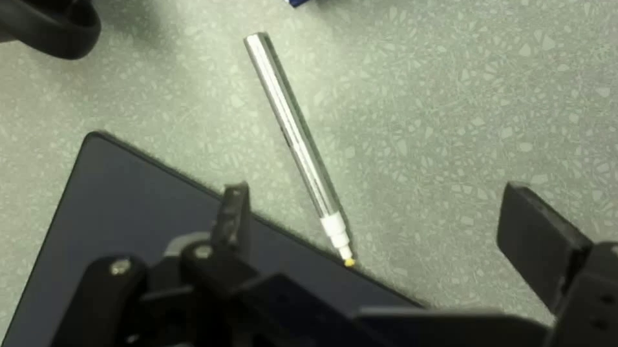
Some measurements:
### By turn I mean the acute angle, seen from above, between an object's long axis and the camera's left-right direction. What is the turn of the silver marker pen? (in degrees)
66

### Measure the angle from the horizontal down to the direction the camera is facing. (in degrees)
71

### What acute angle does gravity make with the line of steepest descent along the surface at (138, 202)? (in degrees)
87

